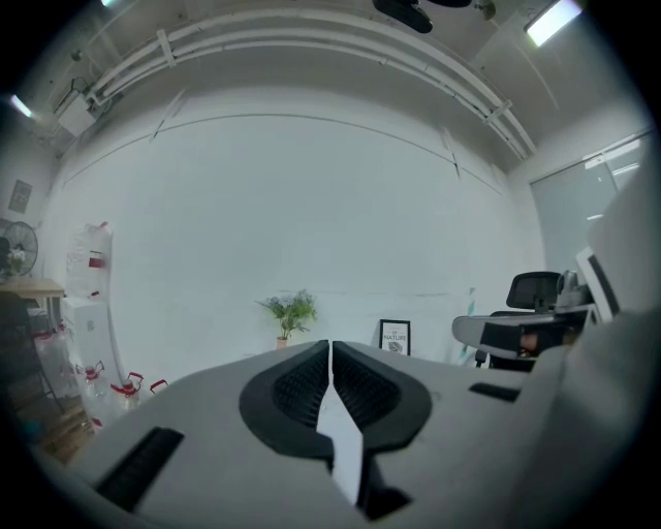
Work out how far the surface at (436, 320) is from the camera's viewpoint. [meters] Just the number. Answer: 0.848
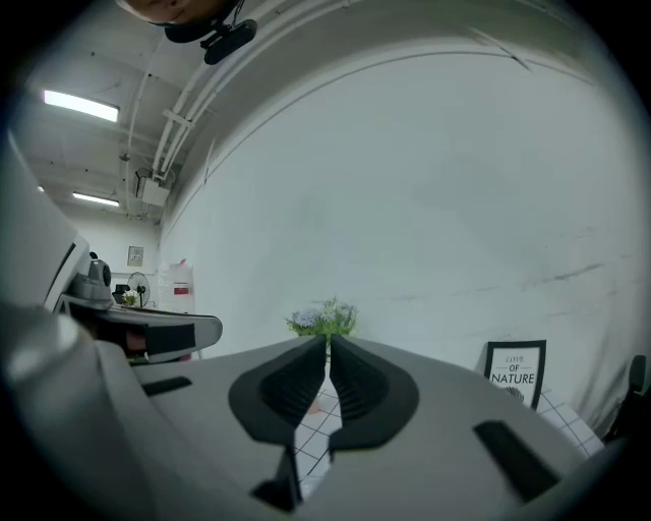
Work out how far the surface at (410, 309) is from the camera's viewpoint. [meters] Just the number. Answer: 0.366
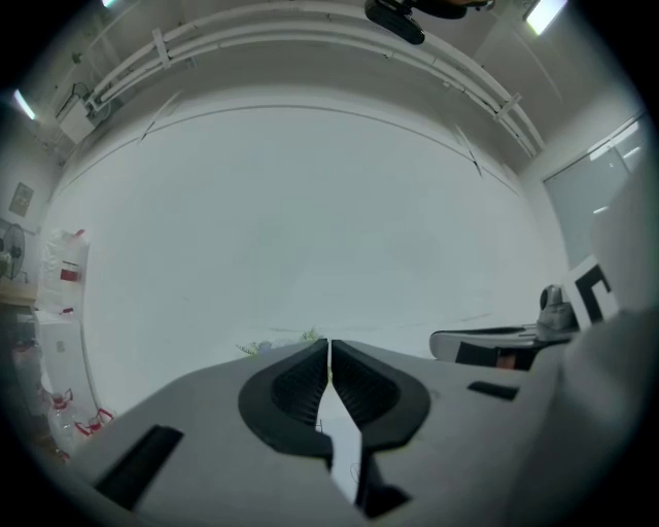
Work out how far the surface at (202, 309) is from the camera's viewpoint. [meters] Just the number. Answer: 0.414
